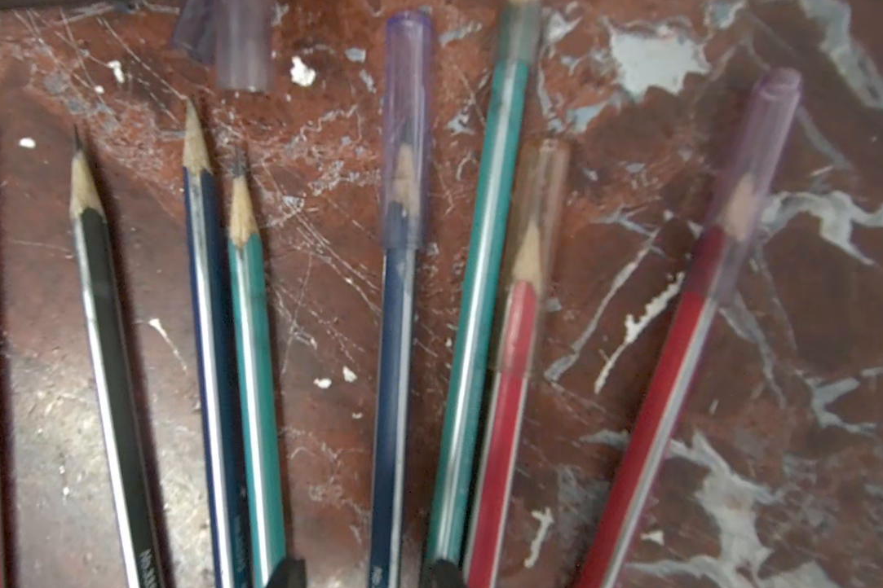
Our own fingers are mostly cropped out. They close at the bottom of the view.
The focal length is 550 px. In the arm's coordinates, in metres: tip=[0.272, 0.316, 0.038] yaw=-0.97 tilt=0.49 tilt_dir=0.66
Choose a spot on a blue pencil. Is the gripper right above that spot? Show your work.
Blue pencil: at (392, 413)
Spot straight below the gripper: (369, 517)
Offset right in the picture ≈ 0.005 m
Offset up in the picture ≈ 0.022 m
Picture right, in the arm's axes = (cos(yaw), sin(yaw)) = (cos(-0.97), sin(-0.97)) = (0.565, -0.825)
Picture up, in the arm's axes = (-sin(yaw), cos(yaw)) = (0.825, 0.565)
Move = offset right × picture right + offset up × picture up = 0.005 × (0.565, -0.825) + 0.022 × (0.825, 0.565) = (0.021, 0.008) m
Target = tip + move = (0.272, 0.316) + (0.021, 0.008) = (0.293, 0.324) m
Distance to move = √(0.021² + 0.008²) = 0.022 m
Lined up (within 0.02 m)? 0.022 ≥ 0.02, so no
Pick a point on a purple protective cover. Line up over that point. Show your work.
Purple protective cover: at (407, 114)
Spot straight below the gripper: (369, 517)
Offset right in the picture ≈ 0.008 m
Offset up in the picture ≈ 0.082 m
Picture right, in the arm's axes = (cos(yaw), sin(yaw)) = (cos(-0.97), sin(-0.97)) = (0.565, -0.825)
Picture up, in the arm's axes = (-sin(yaw), cos(yaw)) = (0.825, 0.565)
Move = offset right × picture right + offset up × picture up = 0.008 × (0.565, -0.825) + 0.082 × (0.825, 0.565) = (0.072, 0.040) m
Target = tip + move = (0.272, 0.316) + (0.072, 0.040) = (0.344, 0.356) m
Distance to move = √(0.072² + 0.040²) = 0.082 m
Lined up already (within 0.02 m)? 0.082 ≥ 0.02, so no
